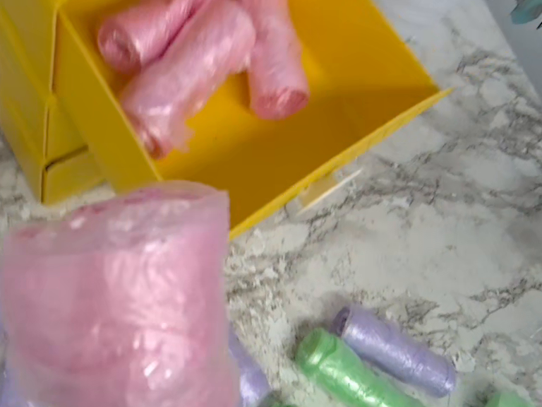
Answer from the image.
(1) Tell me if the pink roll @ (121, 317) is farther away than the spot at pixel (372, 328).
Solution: nope
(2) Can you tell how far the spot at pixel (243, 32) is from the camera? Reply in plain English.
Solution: I'd say 264 millimeters.
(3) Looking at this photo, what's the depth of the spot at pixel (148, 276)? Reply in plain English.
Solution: Its depth is about 70 millimeters.
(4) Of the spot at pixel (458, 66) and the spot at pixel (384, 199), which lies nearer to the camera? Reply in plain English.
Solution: The spot at pixel (384, 199) is closer.
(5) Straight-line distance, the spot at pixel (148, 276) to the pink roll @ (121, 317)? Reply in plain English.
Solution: 7 millimeters
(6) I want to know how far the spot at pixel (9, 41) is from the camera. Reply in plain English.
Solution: It's about 250 millimeters away.
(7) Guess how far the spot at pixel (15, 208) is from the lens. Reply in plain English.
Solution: It's about 350 millimeters away.
